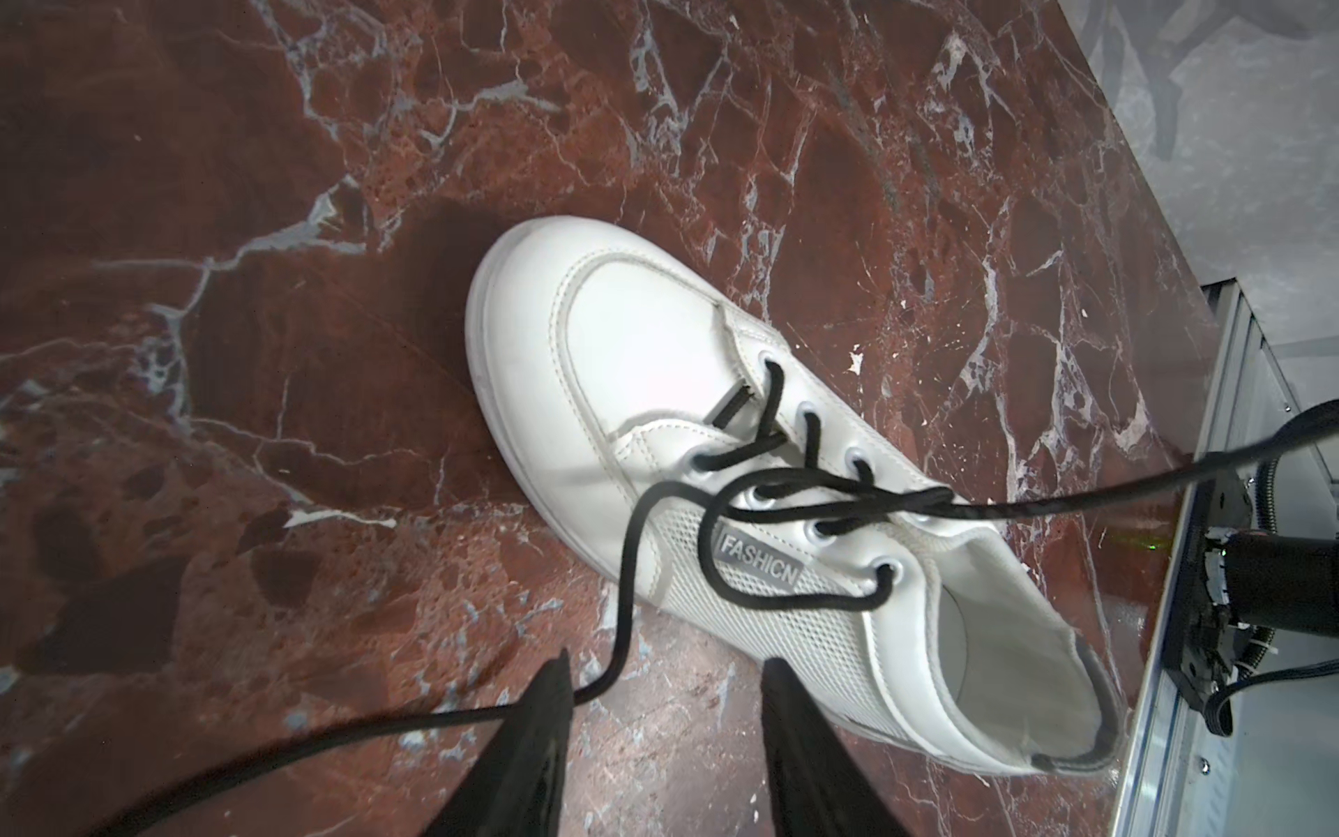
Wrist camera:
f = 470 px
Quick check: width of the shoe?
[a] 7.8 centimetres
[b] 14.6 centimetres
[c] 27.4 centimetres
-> a
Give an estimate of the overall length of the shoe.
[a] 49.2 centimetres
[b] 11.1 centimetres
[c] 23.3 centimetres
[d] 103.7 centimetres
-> c
